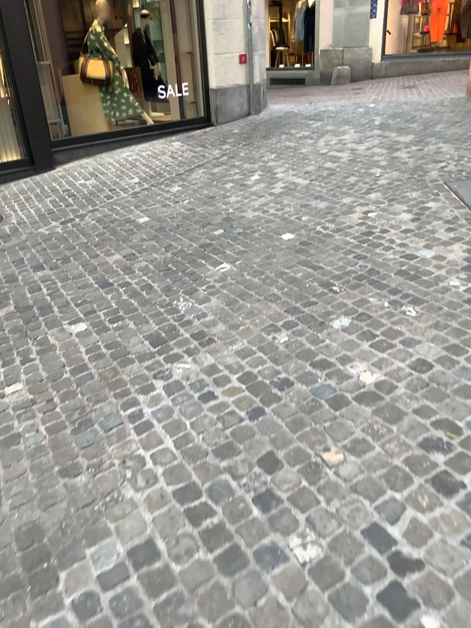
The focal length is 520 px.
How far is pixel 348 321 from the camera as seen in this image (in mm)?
2648

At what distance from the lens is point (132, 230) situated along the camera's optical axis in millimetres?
4367

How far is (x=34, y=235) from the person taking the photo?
455 centimetres

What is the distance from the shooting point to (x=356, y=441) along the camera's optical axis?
6.29 ft

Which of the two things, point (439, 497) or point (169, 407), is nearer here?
point (439, 497)

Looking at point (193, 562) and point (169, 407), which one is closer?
point (193, 562)

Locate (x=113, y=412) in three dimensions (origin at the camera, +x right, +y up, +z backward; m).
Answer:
(-0.54, -0.46, -2.29)

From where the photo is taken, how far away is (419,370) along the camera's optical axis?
7.28ft

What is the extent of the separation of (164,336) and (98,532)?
122cm

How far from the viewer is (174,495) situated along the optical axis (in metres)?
1.82

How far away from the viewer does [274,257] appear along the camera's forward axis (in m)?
3.49

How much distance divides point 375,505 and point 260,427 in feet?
1.83

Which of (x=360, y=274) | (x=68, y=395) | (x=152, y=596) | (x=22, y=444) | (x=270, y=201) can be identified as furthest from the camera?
(x=270, y=201)

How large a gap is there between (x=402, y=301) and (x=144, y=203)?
2.99m

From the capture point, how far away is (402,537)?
155 cm

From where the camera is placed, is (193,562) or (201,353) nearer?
(193,562)

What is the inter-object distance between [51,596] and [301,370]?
1.29 metres

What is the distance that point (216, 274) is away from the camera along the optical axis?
338 centimetres

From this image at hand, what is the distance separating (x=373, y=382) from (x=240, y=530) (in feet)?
2.87

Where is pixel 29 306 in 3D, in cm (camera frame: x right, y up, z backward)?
(-132, 0, -334)

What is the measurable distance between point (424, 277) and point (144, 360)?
1630 mm

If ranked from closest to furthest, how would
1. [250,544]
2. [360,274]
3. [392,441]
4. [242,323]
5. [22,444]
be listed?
1. [250,544]
2. [392,441]
3. [22,444]
4. [242,323]
5. [360,274]

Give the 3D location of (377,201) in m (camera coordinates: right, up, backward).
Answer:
(1.15, 0.85, -4.18)
